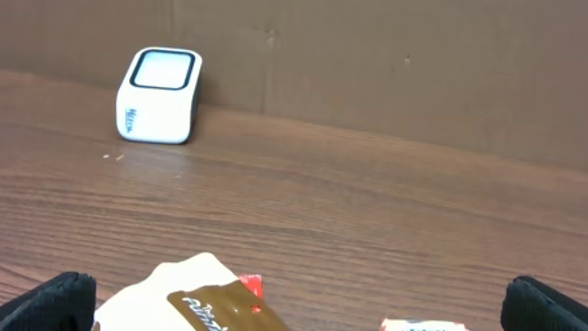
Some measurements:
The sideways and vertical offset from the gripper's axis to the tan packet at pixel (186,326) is 72 mm to the left and 145 mm down.
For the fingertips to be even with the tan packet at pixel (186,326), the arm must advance 121 mm.
